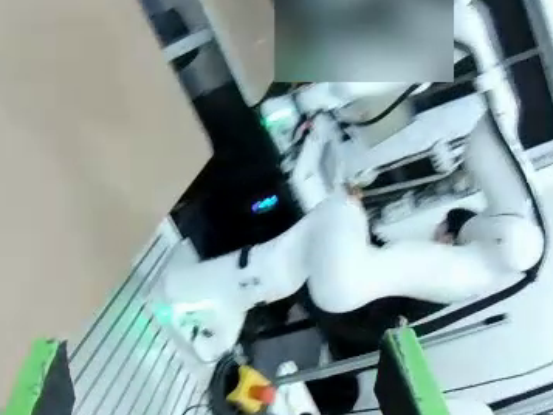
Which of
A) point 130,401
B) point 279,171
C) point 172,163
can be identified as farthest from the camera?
point 279,171

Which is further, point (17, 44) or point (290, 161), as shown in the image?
point (290, 161)

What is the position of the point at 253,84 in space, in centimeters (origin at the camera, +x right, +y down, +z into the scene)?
(-7.9, -43.6, 196.2)

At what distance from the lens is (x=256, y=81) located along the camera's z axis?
199.5cm

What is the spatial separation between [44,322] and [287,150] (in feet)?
5.15

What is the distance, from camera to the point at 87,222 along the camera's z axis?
0.70 metres

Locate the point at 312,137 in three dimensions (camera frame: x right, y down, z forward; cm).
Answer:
(15.5, -30.1, 240.0)

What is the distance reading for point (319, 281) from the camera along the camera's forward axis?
93.7 cm

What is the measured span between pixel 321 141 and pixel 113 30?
1691mm

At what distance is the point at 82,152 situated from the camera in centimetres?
73.6

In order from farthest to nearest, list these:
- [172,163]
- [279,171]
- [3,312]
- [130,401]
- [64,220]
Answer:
[279,171]
[172,163]
[130,401]
[64,220]
[3,312]

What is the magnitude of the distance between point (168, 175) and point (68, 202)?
0.28m

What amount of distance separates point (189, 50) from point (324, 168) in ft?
2.64

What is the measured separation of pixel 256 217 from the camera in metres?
2.79

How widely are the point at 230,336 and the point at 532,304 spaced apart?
285.5 cm

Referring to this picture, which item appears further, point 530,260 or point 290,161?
point 290,161

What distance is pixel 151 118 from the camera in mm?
957

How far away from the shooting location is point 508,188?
2.690 ft

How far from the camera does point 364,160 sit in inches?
119.49

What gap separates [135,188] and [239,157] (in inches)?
52.26

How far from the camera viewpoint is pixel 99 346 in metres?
0.86

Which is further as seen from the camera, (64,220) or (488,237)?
(488,237)

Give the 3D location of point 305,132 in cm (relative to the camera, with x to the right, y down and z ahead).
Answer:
(12.2, -30.6, 228.8)
